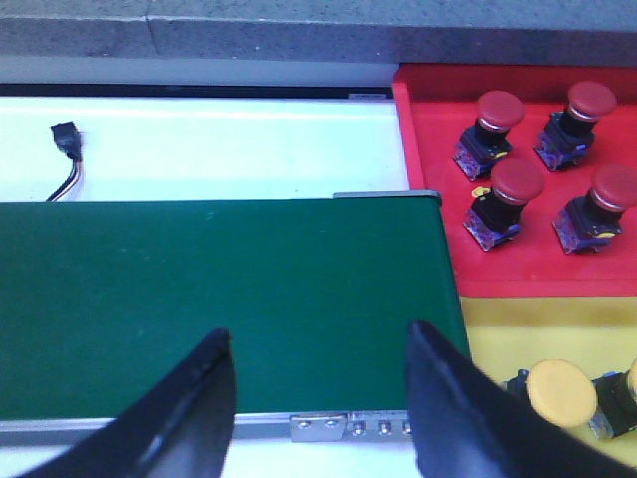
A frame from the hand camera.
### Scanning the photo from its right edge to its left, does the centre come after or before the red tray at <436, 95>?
After.

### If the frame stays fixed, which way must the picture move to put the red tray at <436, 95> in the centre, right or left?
Left.

